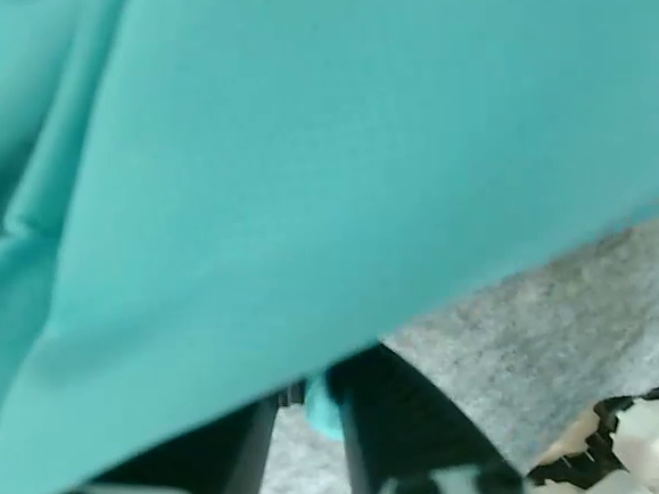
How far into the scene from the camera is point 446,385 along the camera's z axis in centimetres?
13.8

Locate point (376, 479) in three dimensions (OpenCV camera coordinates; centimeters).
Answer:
(0.7, 3.6, 8.0)

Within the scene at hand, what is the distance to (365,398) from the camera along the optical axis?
4.01 inches

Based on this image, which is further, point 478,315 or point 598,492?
point 598,492

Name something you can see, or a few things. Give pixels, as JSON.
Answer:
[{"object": "teal shirt", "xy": [301, 162]}]

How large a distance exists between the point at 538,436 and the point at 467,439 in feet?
0.31

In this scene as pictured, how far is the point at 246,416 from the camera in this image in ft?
0.33

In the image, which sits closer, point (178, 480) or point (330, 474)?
point (178, 480)

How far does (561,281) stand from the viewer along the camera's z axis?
4.91 inches

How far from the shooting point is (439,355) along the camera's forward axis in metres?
0.13

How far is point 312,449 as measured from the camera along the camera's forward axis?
138mm

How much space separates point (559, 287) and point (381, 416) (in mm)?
59

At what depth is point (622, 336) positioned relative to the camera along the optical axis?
0.14 m

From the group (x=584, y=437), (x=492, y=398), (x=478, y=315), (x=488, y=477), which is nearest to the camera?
(x=488, y=477)

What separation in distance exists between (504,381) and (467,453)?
64mm

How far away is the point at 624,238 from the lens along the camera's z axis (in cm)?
12.1

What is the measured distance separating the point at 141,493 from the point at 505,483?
2.11 inches

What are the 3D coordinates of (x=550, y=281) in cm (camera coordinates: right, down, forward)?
(5.3, 0.8, 12.4)
